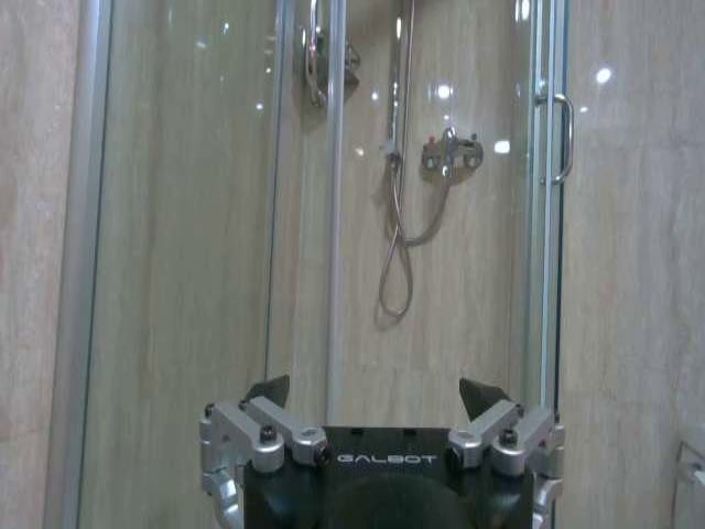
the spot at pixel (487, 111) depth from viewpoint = 1279 mm.
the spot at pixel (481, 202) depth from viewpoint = 1258 mm.
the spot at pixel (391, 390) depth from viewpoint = 1296 mm.
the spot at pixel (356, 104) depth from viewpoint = 1409 mm.
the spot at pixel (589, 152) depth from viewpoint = 1180 mm.
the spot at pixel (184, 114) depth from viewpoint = 819 mm.
